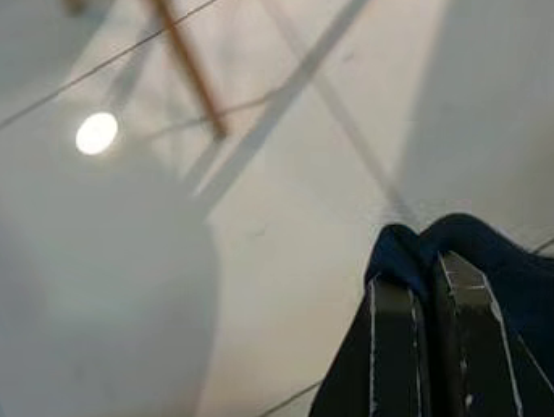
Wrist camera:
Input: Could you estimate how far point (493, 134) is from the camera, in centimetres? No need to be exact. Just the number.
Output: 79
Input: How much distance separates the camera from point (115, 385), in centimetres? No need to be exact. Just the number.
Output: 86
Input: Could you tell me how far apart point (215, 86) and point (294, 262) really are, in centimetres? No need to be exact. Just the number.
Output: 29
Input: How far into the scene is point (215, 86), counting from the camera, in centimetres? No need to be exact. Just the number.
Output: 95
Input: Need depth of point (173, 162) from the camera. [centimetres] No need to be exact. Just the number.
Output: 93
